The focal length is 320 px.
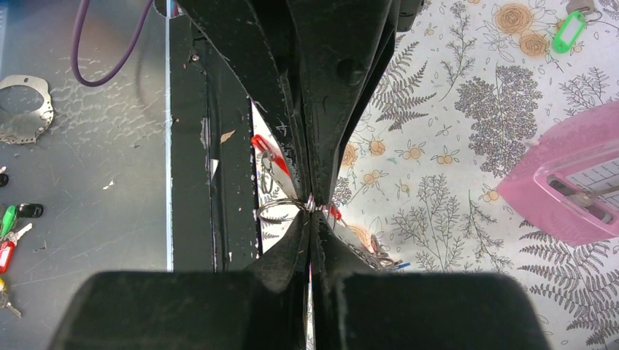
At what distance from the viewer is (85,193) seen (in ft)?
1.514

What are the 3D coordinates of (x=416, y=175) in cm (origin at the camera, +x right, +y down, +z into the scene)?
(11.9, -0.4, 36.2)

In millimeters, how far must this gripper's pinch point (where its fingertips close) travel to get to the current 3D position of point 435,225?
244

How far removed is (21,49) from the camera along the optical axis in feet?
1.804

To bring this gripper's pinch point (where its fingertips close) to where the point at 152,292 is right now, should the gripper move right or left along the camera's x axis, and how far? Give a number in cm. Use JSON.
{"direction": "left", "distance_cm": 1.6}

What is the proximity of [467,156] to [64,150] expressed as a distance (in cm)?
57.6

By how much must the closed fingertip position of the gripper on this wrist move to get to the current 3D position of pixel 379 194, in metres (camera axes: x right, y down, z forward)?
(0.078, 0.000, 0.219)

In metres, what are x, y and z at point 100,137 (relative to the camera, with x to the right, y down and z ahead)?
(-0.321, -0.062, 0.474)

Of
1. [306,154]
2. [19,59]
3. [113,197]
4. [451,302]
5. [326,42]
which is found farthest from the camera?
[19,59]

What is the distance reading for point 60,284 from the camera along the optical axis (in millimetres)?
443

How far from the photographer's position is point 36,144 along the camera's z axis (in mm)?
501

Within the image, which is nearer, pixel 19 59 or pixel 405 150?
pixel 405 150

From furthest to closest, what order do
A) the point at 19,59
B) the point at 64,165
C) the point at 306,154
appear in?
the point at 19,59 → the point at 64,165 → the point at 306,154

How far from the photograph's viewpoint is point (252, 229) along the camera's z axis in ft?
1.291

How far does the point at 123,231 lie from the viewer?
434 mm

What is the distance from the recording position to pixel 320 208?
146 millimetres

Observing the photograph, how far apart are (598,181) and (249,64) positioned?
0.283m

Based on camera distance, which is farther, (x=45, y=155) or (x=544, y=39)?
(x=45, y=155)

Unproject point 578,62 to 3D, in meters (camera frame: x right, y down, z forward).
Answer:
(0.294, -0.129, 0.345)

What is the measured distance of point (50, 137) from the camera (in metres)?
0.497

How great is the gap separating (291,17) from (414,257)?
1.049 feet

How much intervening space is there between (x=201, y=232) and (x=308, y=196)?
30.6 centimetres

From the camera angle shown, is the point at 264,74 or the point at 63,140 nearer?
the point at 264,74

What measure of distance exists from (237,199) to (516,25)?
1.300ft

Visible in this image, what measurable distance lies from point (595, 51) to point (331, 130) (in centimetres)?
40.5

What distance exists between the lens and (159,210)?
1.402 ft

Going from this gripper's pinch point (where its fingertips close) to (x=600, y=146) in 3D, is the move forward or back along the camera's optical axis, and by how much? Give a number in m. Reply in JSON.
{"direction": "forward", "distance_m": 0.070}
